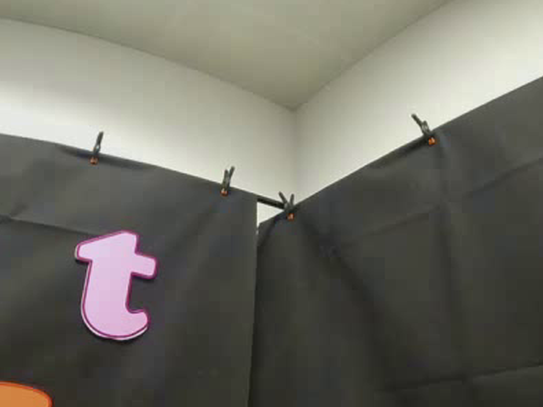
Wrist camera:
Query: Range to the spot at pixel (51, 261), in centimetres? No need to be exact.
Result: ~84 cm
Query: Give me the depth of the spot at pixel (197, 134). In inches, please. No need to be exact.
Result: ~87 in
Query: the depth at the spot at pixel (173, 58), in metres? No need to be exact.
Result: ~2.39 m
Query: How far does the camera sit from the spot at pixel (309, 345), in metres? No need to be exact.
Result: ~0.91 m
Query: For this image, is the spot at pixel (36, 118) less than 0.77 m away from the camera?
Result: no
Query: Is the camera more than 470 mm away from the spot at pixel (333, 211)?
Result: yes
